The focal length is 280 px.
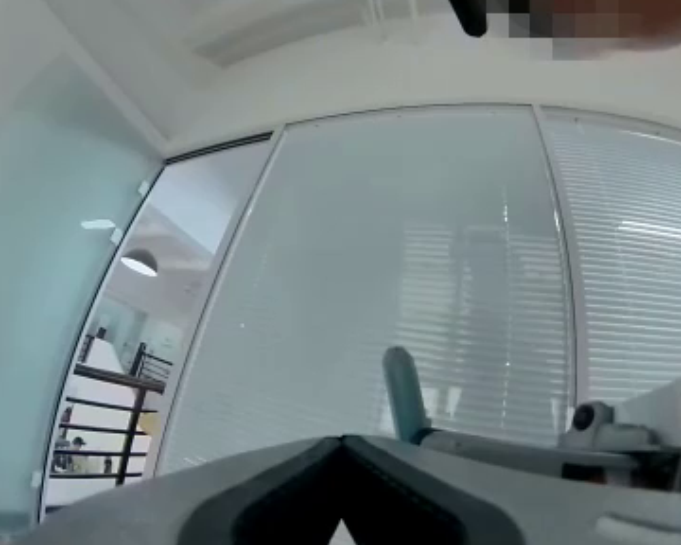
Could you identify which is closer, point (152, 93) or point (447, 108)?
point (447, 108)

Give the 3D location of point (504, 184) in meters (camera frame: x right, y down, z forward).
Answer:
(0.517, -0.290, 0.829)

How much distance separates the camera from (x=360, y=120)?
1.200 m

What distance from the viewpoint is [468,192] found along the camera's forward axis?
854mm

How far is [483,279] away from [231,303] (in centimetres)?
79.3

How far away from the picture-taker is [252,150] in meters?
1.509

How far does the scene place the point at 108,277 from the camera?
1.472 metres

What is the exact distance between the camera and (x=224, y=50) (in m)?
2.049

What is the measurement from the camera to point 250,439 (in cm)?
69.4

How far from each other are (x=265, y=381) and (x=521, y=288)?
0.747 m

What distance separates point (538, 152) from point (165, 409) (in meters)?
1.544

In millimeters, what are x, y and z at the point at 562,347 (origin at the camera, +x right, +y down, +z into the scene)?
(541, 170, 573)

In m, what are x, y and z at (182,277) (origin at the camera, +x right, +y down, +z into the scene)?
(-1.484, 0.022, 2.495)

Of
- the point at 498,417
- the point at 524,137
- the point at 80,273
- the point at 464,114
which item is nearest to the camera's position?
the point at 498,417

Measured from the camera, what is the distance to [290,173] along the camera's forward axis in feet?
3.834

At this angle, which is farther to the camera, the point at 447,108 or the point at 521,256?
the point at 447,108

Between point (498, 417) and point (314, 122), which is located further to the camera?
point (314, 122)

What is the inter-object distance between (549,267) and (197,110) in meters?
2.396

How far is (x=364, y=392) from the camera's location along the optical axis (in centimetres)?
67.2

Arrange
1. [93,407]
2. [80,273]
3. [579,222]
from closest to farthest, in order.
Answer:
[579,222], [80,273], [93,407]

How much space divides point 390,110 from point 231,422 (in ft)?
4.380

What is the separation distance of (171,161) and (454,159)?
1786mm

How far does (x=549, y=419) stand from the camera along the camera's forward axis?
1.674ft
